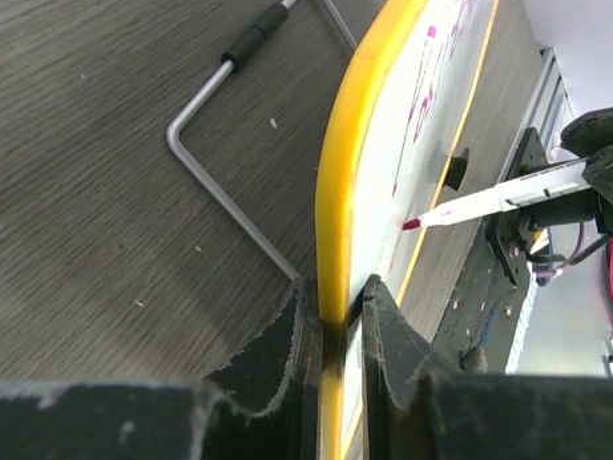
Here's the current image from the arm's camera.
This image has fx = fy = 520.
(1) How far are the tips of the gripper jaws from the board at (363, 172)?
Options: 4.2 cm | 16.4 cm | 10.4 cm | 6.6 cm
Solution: 6.6 cm
